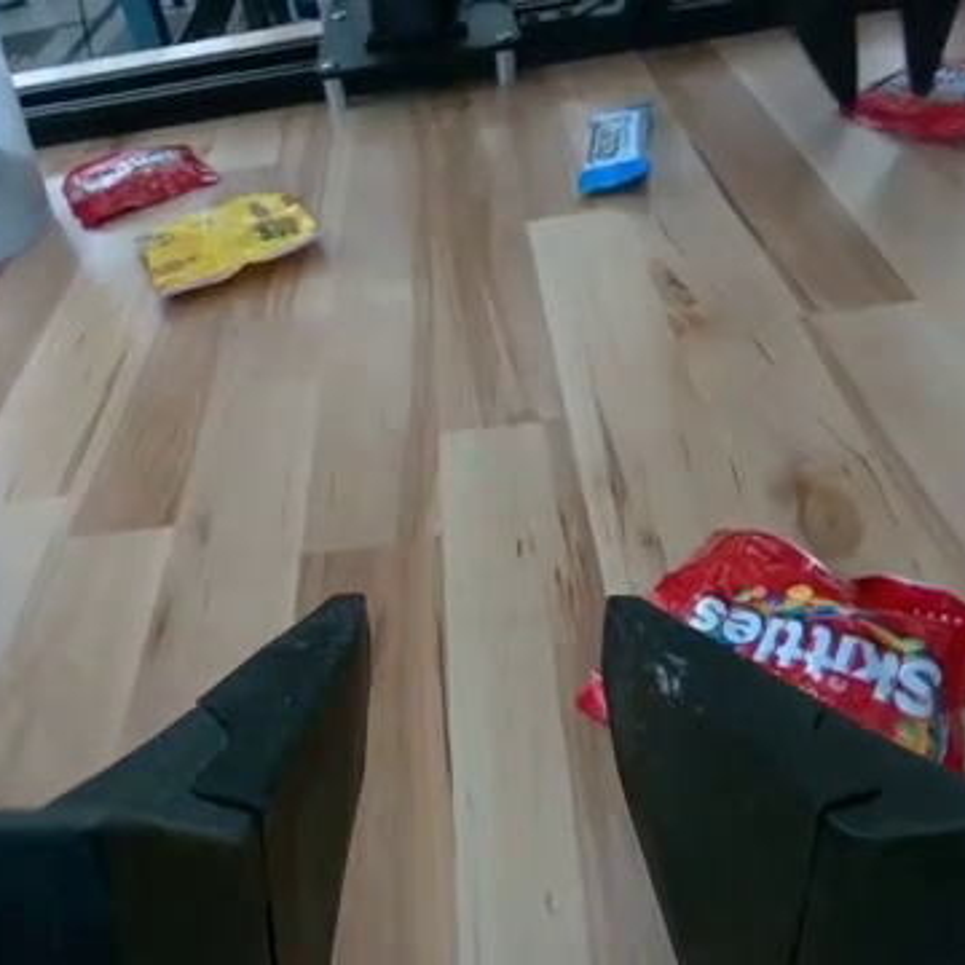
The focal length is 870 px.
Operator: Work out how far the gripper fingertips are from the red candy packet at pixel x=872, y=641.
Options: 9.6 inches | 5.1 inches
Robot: 5.1 inches
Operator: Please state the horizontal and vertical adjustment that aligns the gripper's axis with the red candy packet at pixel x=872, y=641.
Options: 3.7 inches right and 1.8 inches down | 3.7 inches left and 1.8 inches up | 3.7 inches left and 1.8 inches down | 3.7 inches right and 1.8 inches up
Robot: 3.7 inches right and 1.8 inches down
